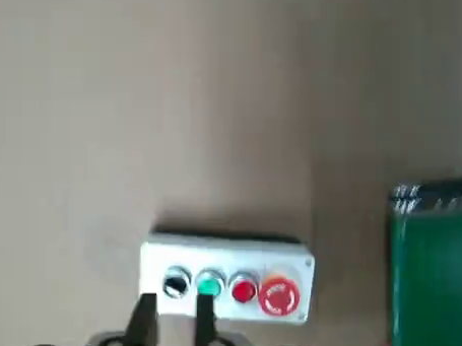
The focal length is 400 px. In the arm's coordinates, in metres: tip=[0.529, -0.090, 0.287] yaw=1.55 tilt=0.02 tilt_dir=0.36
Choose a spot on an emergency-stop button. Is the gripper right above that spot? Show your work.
Emergency-stop button: at (279, 295)
Going straight down, the gripper lands at: (193, 195)
Gap right in the picture: about 0.082 m
Gap up in the picture: about -0.081 m
Picture right, in the arm's axes = (cos(yaw), sin(yaw)) = (cos(1.55), sin(1.55)) = (0.021, 1.000)
Picture up, in the arm's axes = (-sin(yaw), cos(yaw)) = (-1.000, 0.021)
Move = gap right * picture right + gap up * picture up = 0.082 * (0.021, 1.000) + (-0.081) * (-1.000, 0.021) = (0.083, 0.080) m
New position = tip + move = (0.529, -0.090) + (0.083, 0.080) = (0.612, -0.010) m
Distance to move = sqrt(0.083^2 + 0.080^2) = 0.115 m
Lined up (within 0.02 m)? 0.115 >= 0.02, so no
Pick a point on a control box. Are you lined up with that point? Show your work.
Control box: at (259, 278)
Going straight down, the gripper lands at: (193, 195)
Gap right in the picture: about 0.064 m
Gap up in the picture: about -0.071 m
Picture right, in the arm's axes = (cos(yaw), sin(yaw)) = (cos(1.55), sin(1.55)) = (0.021, 1.000)
Picture up, in the arm's axes = (-sin(yaw), cos(yaw)) = (-1.000, 0.021)
Move = gap right * picture right + gap up * picture up = 0.064 * (0.021, 1.000) + (-0.071) * (-1.000, 0.021) = (0.072, 0.063) m
New position = tip + move = (0.529, -0.090) + (0.072, 0.063) = (0.601, -0.027) m
Distance to move = sqrt(0.072^2 + 0.063^2) = 0.096 m
Lined up (within 0.02 m)? 0.096 >= 0.02, so no
